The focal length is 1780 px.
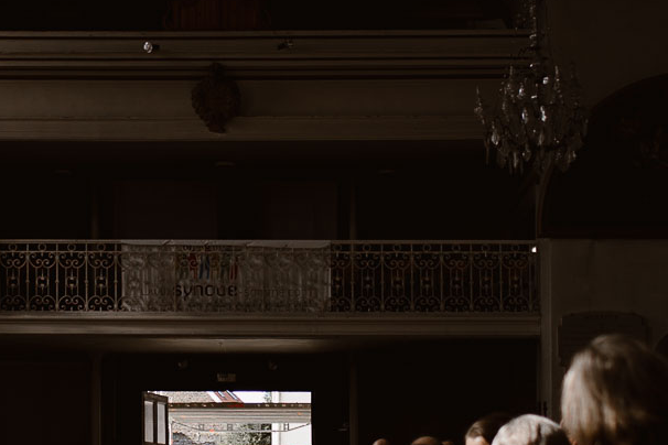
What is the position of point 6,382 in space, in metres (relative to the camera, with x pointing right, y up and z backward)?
(-3.88, -1.90, -20.91)

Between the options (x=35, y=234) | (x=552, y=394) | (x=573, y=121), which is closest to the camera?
(x=573, y=121)

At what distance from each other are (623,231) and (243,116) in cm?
398

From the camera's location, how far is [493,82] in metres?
18.3

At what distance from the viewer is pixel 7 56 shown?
17928mm

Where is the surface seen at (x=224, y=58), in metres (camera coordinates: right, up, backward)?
(-1.12, 1.67, -18.09)

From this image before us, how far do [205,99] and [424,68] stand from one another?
2266mm

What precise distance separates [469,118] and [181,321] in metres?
3.60

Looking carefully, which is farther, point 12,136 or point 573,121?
point 12,136

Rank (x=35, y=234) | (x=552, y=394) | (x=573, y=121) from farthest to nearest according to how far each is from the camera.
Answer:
1. (x=35, y=234)
2. (x=552, y=394)
3. (x=573, y=121)

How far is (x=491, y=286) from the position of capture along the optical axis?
1889cm

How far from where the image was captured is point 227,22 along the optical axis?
19117mm

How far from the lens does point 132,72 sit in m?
18.1

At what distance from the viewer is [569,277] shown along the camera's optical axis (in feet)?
57.7

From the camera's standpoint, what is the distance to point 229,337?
61.0 ft

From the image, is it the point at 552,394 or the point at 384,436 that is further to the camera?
the point at 384,436

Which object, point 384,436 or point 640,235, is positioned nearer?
point 640,235

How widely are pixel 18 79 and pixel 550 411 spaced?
6.30 metres

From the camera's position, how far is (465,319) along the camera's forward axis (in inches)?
707

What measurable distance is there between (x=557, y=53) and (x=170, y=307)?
15.3 ft

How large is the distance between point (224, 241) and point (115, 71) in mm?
2083

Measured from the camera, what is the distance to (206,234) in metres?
20.7

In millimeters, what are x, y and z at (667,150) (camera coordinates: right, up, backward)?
(3274, 716, -17749)
